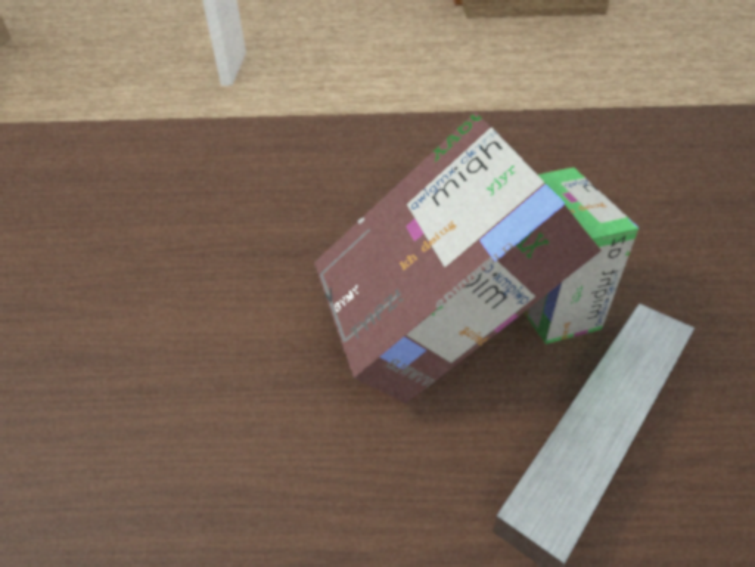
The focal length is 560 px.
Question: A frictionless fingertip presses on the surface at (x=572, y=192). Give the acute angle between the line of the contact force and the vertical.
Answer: ~0 deg

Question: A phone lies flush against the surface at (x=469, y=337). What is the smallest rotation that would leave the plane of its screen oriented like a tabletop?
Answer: ~90 deg

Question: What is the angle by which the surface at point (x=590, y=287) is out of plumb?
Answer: ~0 deg

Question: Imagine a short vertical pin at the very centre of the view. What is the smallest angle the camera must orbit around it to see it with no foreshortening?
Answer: ~43 deg

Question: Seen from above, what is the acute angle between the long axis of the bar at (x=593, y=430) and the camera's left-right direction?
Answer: ~51 deg

